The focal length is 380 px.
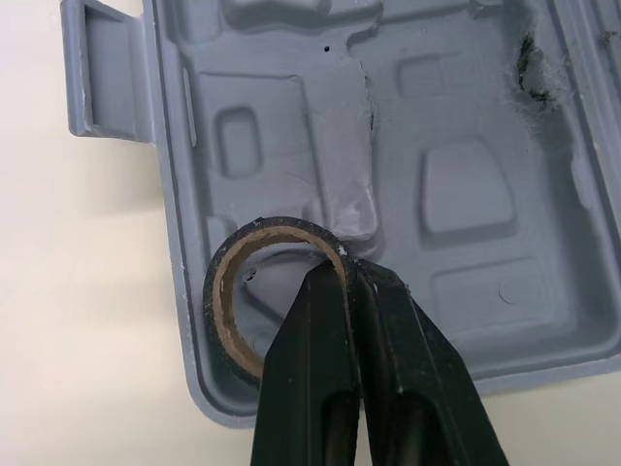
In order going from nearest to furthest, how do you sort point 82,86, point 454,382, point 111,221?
point 454,382
point 82,86
point 111,221

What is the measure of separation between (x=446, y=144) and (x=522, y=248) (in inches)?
1.49

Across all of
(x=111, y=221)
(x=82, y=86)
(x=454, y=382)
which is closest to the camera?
(x=454, y=382)

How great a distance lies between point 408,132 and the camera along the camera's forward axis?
118mm

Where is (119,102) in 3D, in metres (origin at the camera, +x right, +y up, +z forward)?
(-0.054, 0.037, 0.106)

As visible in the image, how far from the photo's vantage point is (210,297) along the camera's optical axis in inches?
3.86

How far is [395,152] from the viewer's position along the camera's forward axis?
0.117 m

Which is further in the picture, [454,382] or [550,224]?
[550,224]

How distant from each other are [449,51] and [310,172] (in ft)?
0.194

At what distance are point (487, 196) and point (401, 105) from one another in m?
0.038

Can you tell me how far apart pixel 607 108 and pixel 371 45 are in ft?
0.231

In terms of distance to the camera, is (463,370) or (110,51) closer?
(463,370)

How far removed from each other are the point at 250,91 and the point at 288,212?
0.134ft

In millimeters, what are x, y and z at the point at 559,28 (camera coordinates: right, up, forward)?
(71, 59, 109)

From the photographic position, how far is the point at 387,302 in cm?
7.3

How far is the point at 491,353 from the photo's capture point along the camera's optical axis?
10.6 centimetres

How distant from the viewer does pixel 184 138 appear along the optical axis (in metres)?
0.114

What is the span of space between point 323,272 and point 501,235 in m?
0.058

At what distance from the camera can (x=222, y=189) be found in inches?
4.60

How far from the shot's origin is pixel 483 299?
111 mm

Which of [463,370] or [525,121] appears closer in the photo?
[463,370]

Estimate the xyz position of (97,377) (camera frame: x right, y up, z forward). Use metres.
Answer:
(-0.069, -0.046, 0.121)

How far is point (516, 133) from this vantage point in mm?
115
